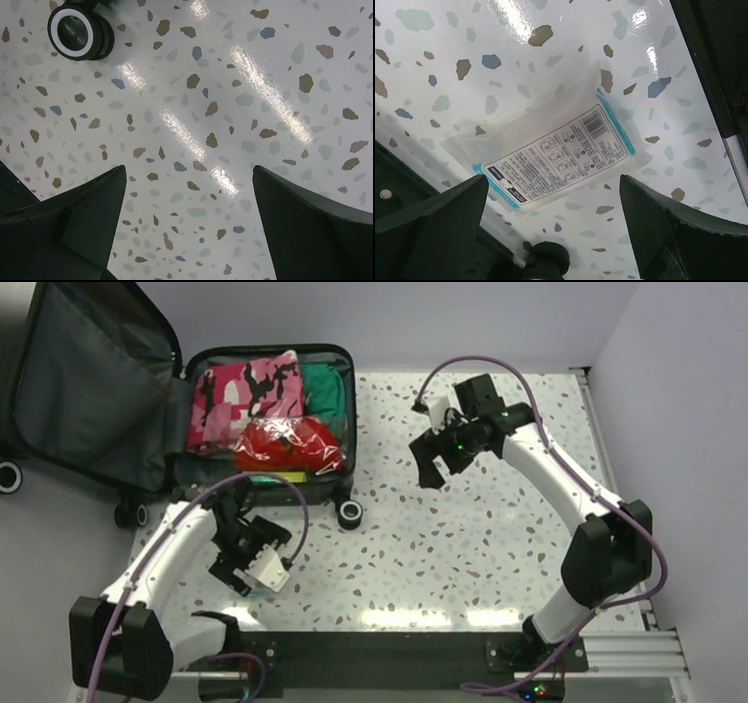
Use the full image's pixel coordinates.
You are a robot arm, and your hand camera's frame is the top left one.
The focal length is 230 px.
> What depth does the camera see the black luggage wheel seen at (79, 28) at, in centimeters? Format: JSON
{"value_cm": 23.8}
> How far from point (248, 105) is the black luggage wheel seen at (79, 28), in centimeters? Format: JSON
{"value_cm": 20.4}
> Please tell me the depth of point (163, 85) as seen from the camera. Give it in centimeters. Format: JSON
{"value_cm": 28.6}
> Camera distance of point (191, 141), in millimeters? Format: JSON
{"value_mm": 299}
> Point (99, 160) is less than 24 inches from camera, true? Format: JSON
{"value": true}
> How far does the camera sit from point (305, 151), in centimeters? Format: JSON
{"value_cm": 27.9}
